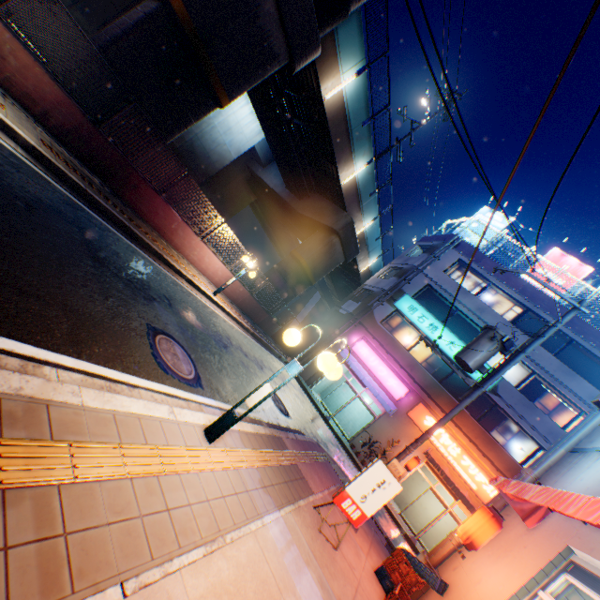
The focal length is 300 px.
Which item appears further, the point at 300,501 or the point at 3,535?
the point at 300,501

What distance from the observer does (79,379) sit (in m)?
3.22

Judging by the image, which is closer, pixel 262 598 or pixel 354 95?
pixel 262 598

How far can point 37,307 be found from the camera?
11.3ft

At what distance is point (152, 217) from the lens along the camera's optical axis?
10.6 meters

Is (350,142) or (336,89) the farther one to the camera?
(350,142)

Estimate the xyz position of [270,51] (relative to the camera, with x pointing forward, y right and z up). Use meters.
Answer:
(10.66, -1.05, 8.84)

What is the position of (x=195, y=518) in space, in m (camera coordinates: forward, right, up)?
(3.02, -1.05, -2.20)

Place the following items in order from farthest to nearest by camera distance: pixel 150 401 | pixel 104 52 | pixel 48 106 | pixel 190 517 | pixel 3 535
pixel 104 52, pixel 48 106, pixel 150 401, pixel 190 517, pixel 3 535

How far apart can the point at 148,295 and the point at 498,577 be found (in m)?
8.73

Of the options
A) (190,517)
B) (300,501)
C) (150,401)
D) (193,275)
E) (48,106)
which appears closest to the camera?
(190,517)

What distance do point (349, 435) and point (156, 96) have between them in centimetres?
2208

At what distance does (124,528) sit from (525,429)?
67.3ft

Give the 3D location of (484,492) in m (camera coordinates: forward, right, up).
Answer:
(15.89, 9.76, -10.20)

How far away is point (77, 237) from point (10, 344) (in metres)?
3.49

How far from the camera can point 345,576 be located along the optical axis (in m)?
5.19

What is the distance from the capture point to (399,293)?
22.0 metres

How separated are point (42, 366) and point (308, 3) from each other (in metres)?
13.4

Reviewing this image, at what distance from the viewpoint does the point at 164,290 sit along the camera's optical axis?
8008 millimetres

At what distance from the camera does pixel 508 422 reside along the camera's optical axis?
1736 cm

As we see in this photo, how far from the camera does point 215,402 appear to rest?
5.93 meters

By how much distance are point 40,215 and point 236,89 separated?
29.0 ft

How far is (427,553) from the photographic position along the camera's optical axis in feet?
25.4
